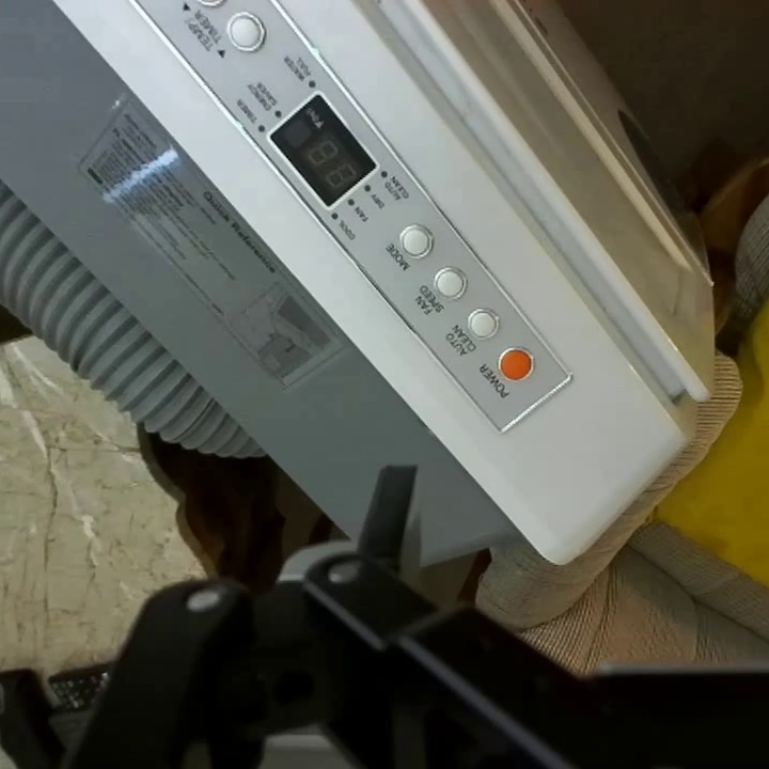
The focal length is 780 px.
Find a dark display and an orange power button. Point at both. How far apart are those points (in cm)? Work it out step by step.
Dark display: pixel (320, 147), depth: about 35.5 cm
Orange power button: pixel (515, 361), depth: about 39.0 cm
Offset across the image: about 13.1 cm
Depth offset = 39.0 - 35.5 = 3.5 cm
Distance = sqrt(offset across the image^2 + depth offset^2) = sqrt(13.1^2 + 3.5^2) = 13.6 cm
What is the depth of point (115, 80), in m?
0.364
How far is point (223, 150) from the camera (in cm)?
35.4
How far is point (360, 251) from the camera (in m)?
0.370
